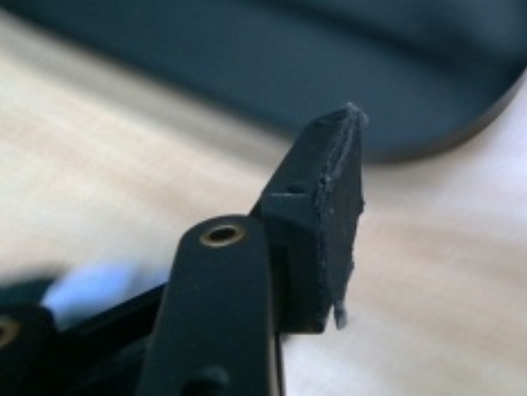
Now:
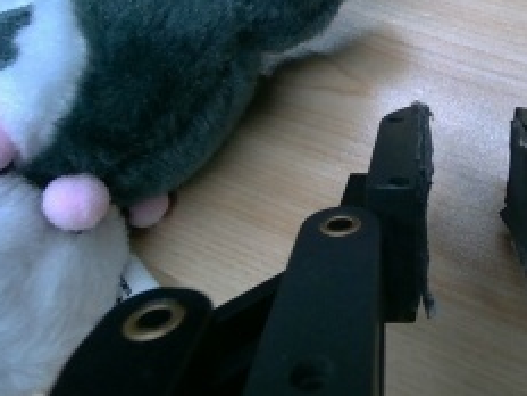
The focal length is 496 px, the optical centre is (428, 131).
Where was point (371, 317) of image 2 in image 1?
on the gripper
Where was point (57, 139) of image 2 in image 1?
out of view
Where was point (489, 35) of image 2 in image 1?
out of view
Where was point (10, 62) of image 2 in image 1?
out of view
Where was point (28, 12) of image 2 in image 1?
out of view
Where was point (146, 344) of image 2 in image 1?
on the gripper
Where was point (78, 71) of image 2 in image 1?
out of view
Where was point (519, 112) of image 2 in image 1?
on the gripper
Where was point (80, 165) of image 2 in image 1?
out of view
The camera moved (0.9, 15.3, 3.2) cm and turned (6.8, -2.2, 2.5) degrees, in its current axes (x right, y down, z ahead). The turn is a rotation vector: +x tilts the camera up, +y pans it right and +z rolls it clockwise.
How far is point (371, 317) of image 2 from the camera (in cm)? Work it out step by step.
In image 1: it moves with the camera, so can't triangulate
Estimated depth ~ 5.4 cm
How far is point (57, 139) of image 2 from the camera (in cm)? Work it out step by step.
In image 1: out of view, so can't triangulate
Estimated depth ~ 8.2 cm
